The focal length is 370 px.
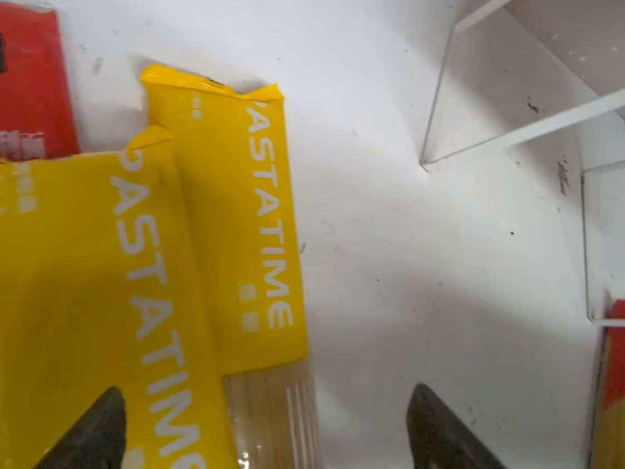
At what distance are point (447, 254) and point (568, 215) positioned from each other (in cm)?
26.3

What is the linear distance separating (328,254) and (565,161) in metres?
0.445

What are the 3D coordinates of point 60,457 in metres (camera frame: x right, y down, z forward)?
(-0.048, 0.039, 0.070)

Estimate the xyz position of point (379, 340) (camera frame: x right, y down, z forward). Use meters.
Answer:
(0.044, 0.066, 0.276)

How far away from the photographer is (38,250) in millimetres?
122

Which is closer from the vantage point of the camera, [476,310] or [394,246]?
[394,246]

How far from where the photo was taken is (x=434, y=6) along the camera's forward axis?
425 mm

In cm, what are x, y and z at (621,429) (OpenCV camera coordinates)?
(28.6, 16.7, 41.7)

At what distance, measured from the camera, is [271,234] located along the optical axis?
0.668 feet

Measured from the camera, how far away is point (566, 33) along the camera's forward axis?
62.7cm

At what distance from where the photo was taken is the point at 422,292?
0.313 m

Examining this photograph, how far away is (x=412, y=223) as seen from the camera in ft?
1.060

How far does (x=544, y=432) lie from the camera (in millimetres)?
374

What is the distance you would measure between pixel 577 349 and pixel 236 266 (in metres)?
0.412

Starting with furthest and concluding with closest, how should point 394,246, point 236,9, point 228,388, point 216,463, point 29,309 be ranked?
point 394,246 > point 236,9 > point 228,388 > point 216,463 > point 29,309

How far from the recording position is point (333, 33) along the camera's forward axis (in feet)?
1.014

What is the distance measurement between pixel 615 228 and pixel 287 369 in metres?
0.592

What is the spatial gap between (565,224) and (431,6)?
0.293 metres

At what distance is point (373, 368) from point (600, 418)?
0.297 metres

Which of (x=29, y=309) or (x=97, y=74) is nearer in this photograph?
(x=29, y=309)

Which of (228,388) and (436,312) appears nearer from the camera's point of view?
(228,388)

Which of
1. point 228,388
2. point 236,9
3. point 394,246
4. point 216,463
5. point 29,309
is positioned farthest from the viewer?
point 394,246

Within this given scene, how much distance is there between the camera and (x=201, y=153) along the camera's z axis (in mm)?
189
